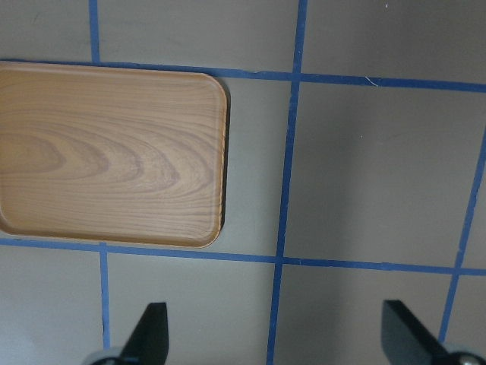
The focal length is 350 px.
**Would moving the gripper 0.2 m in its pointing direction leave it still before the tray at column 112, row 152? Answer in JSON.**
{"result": true}

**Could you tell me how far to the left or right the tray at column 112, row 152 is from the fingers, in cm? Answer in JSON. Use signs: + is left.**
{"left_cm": 18.6}

